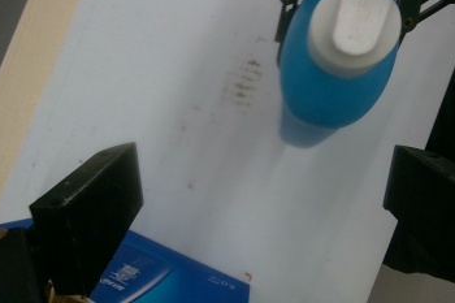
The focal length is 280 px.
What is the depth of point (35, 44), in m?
0.417
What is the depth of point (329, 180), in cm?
35.5
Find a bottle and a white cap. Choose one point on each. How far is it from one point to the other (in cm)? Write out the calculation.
Bottle: at (338, 55), depth ≈ 10.3 cm
White cap: at (355, 20), depth ≈ 9.7 cm
Difference across the image ≈ 1.1 cm
Depth difference = 10.3 − 9.7 = 0.6 cm
Total distance = √(difference across the image² + depth difference²) = √(1.1² + 0.6²) = 1.3 cm
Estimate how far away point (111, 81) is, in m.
0.385
